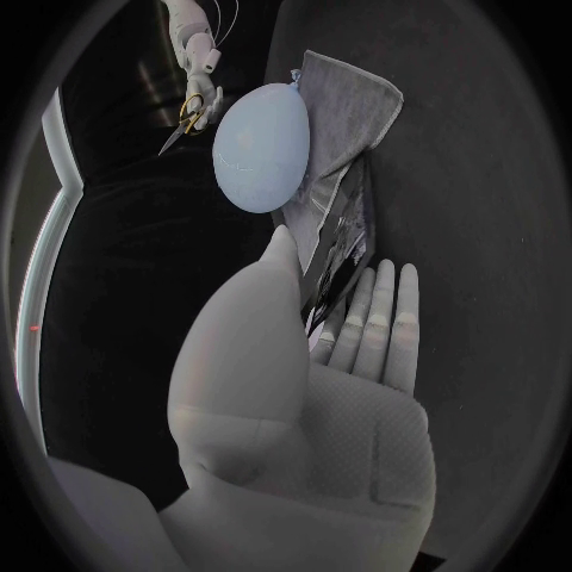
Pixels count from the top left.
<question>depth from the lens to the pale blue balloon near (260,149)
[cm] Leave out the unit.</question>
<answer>20.0</answer>
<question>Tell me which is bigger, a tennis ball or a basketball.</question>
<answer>A basketball</answer>
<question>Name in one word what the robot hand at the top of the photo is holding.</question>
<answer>Scissors</answer>
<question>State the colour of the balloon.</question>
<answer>The balloon is pale blue.</answer>
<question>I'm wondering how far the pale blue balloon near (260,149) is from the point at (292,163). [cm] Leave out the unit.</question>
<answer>5.3</answer>
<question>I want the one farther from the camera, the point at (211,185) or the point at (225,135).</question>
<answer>point at (211,185)</answer>
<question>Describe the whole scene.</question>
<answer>A large pale robot hand with its fingers extended fills the foreground, next to a grey piece of fabric and some dark, shiny material. A light blue balloon is beside the fabric, and a second robot hand at the top holds scissors with yellowish handles. The surroundings are mostly black and dark grey, with a bright curved edge on the left.</answer>
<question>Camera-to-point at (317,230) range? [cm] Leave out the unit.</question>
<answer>27.7</answer>
